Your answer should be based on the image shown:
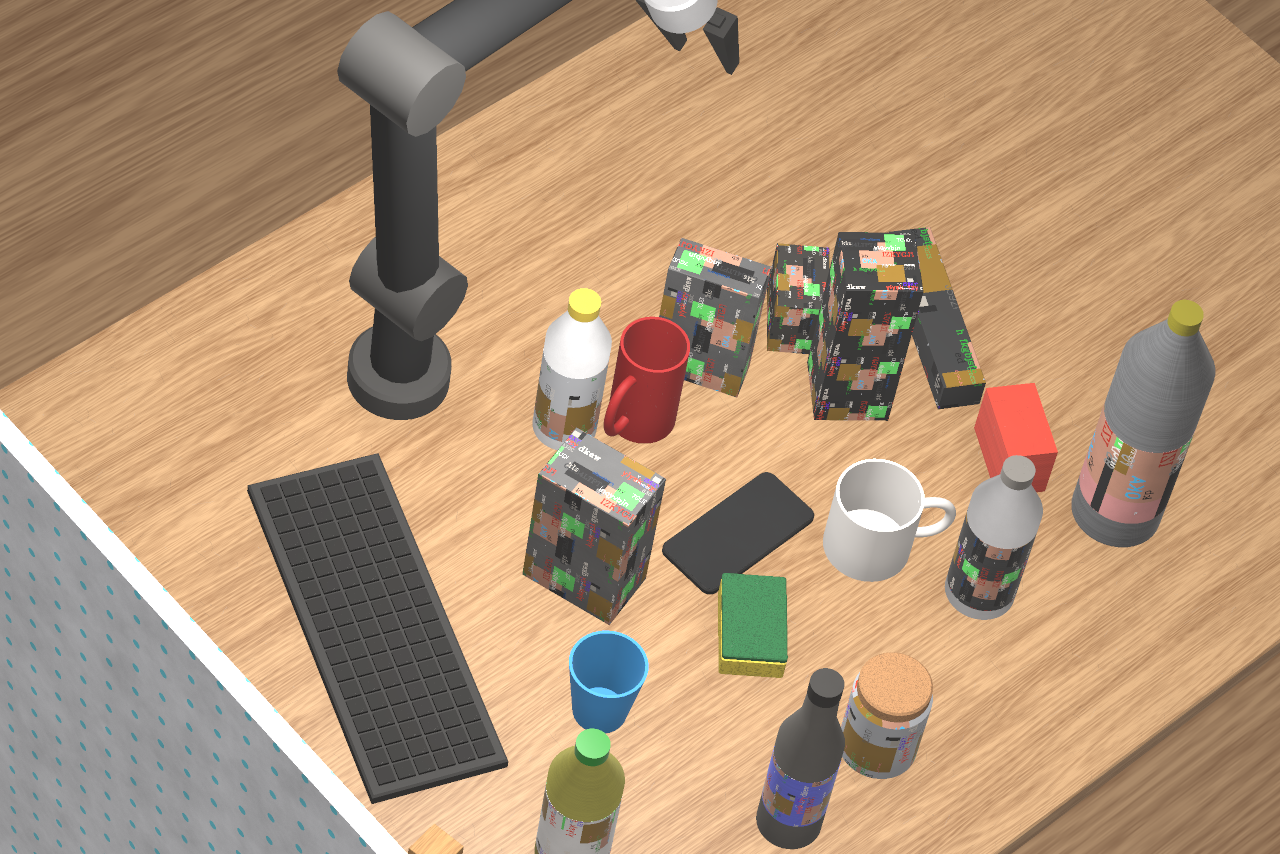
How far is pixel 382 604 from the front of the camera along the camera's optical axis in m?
3.684

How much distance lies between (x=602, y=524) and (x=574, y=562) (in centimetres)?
8.2

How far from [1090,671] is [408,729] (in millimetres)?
649

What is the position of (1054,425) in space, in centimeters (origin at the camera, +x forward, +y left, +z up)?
(391.7, -40.6, 0.1)

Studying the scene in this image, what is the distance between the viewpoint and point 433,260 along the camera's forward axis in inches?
144.70

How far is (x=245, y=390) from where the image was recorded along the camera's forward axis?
150.85 inches

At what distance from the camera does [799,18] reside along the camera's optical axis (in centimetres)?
420.0

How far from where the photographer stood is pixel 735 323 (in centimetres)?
380.6

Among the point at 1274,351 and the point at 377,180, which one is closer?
the point at 377,180

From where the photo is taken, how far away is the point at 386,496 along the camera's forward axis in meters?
3.756

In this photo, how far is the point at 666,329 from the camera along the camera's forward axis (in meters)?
3.803

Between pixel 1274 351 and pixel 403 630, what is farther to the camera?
pixel 1274 351

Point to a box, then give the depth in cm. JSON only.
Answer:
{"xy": [795, 296], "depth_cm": 388.2}

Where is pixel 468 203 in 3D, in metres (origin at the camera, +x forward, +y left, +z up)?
(4.000, 0.172, 0.224)

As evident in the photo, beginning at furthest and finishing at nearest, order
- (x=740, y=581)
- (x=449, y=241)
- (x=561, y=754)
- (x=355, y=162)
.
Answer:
1. (x=355, y=162)
2. (x=449, y=241)
3. (x=740, y=581)
4. (x=561, y=754)

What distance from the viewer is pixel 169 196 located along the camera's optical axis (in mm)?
4748

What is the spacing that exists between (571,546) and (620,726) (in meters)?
0.170

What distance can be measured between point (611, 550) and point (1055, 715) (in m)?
0.449
